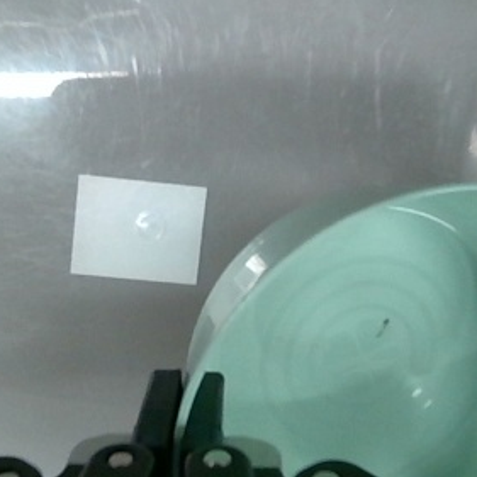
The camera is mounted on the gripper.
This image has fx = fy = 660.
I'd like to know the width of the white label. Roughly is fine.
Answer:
5 cm
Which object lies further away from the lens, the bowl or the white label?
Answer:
The white label
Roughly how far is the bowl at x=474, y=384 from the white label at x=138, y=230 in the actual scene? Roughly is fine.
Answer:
12 cm
